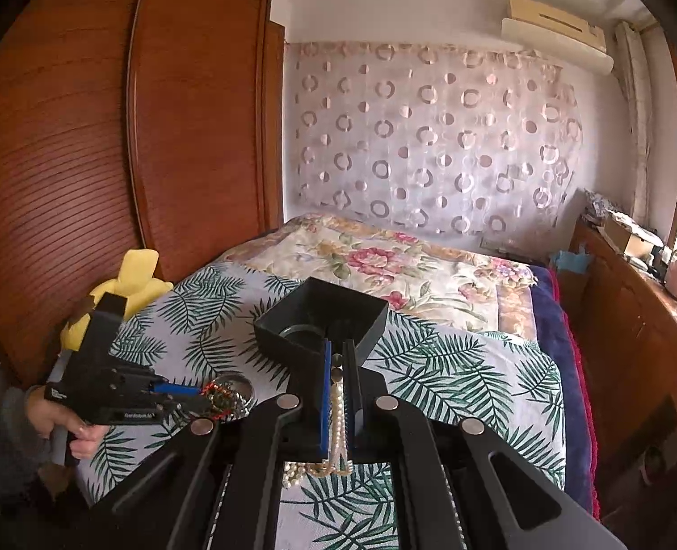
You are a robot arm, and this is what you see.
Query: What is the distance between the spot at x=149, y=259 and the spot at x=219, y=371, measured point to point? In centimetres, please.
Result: about 51.5 cm
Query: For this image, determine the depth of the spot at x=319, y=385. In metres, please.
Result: about 0.089 m
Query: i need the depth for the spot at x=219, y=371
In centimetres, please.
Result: about 32.0 cm
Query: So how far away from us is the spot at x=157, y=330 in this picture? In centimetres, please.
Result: about 37.6 cm
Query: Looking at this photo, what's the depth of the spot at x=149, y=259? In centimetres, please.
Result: about 63.7 cm
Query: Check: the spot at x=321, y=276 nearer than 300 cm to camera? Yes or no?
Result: yes
